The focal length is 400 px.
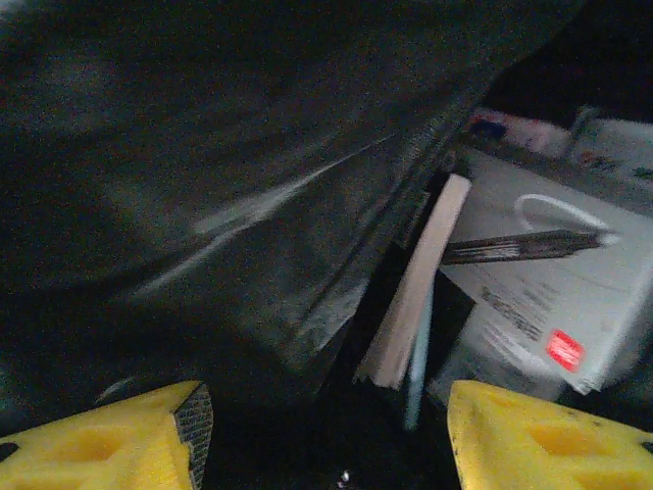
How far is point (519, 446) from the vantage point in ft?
0.205

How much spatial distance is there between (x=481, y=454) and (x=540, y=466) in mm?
18

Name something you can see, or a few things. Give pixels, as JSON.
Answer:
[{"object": "red label", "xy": [564, 350]}, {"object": "backpack", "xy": [205, 153]}]

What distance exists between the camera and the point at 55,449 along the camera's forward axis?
6.4cm

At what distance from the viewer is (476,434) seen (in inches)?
3.01

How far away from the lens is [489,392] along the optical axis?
0.268ft

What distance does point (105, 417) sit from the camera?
0.073 metres

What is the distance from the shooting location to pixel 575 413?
0.236ft

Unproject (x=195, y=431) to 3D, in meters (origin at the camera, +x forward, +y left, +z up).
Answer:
(0.085, 0.028, -0.039)

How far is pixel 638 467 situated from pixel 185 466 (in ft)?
0.254

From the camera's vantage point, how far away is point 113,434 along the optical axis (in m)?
0.071

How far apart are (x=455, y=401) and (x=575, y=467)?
0.031 m

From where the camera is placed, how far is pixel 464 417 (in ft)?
0.272

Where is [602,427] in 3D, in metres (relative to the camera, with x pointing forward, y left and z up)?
(0.068, -0.047, -0.030)

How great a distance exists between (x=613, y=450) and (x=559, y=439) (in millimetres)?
10
